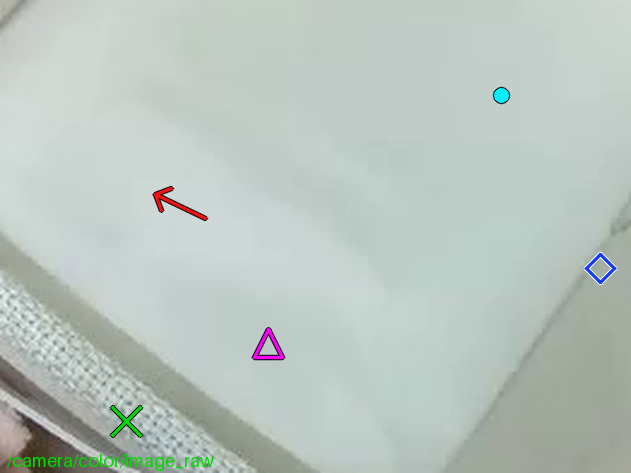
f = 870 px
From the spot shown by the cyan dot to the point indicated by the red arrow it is 0.11m.
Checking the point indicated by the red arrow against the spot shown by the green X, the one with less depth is the spot shown by the green X.
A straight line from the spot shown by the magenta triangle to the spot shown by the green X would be 0.14m long.
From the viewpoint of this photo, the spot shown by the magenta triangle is 0.25m away.
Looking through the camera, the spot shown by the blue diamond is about 0.26m away.
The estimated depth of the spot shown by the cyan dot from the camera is 0.28m.
